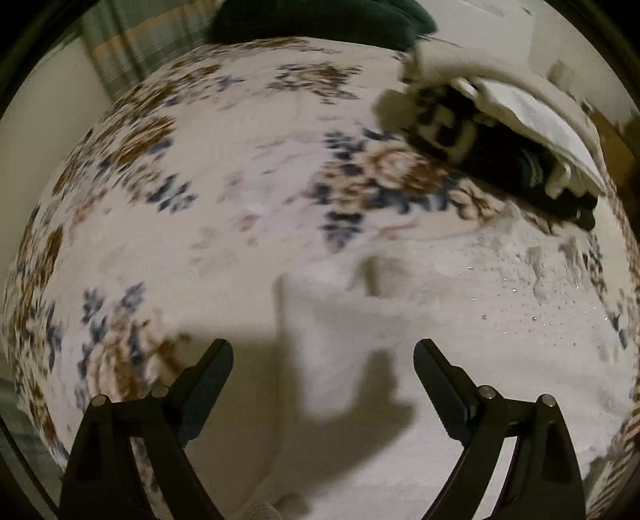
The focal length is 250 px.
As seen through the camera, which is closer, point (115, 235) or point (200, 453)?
point (200, 453)

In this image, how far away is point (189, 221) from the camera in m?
0.251

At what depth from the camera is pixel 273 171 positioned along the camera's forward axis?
0.281 meters

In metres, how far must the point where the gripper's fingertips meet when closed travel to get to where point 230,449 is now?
0.122

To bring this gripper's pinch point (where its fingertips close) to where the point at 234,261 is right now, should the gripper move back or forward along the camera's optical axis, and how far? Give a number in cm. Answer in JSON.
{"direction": "forward", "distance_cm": 9.0}

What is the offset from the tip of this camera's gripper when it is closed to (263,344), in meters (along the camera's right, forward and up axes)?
(-0.044, 0.050, -0.024)

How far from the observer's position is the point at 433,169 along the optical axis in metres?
0.272

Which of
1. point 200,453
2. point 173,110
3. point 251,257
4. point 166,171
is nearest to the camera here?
point 200,453

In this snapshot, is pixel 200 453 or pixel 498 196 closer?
pixel 200 453

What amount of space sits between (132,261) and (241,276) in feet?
0.504

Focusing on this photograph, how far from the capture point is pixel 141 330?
188mm

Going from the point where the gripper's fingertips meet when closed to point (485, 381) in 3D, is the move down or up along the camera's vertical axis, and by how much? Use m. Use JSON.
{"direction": "down", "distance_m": 0.056}

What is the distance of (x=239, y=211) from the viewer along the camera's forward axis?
9.89 inches

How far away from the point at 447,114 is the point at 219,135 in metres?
0.353

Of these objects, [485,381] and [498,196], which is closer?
[485,381]

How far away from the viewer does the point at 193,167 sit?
0.992ft

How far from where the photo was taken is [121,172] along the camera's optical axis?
1.053 ft

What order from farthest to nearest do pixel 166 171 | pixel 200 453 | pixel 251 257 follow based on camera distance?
pixel 166 171, pixel 251 257, pixel 200 453

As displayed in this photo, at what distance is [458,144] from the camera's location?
0.245 meters

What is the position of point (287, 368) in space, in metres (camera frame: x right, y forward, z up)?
(-0.024, 0.165, -0.071)

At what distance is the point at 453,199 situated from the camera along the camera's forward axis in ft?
0.808

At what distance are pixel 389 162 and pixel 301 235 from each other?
0.155 meters

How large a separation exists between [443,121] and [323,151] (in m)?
0.166

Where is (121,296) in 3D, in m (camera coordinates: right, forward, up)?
(-0.223, 0.204, -0.030)

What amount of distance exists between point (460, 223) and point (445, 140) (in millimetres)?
118

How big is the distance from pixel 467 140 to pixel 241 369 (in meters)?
0.351

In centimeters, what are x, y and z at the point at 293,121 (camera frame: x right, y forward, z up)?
(-4.5, 34.6, 24.2)
